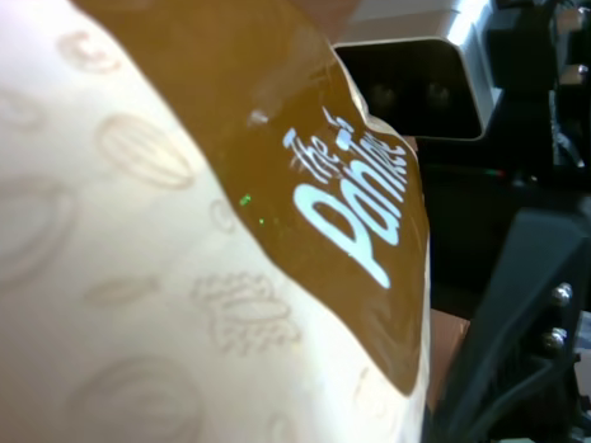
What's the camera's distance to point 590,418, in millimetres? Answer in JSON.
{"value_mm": 362}
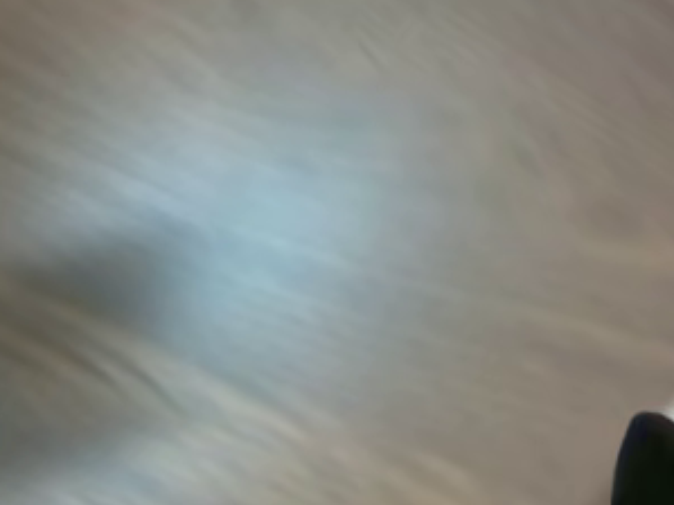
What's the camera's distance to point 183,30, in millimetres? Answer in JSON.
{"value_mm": 240}
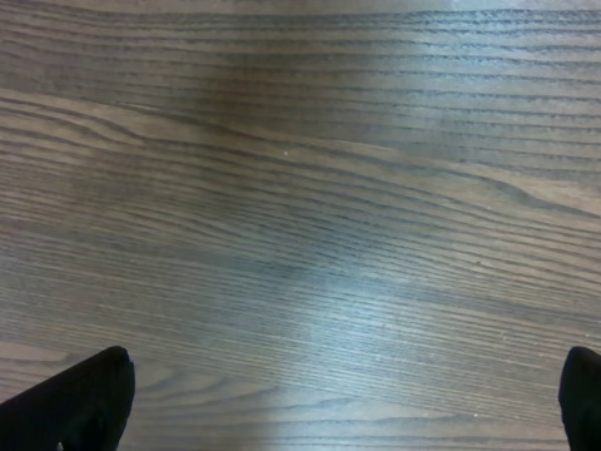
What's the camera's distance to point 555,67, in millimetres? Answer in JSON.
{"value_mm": 169}
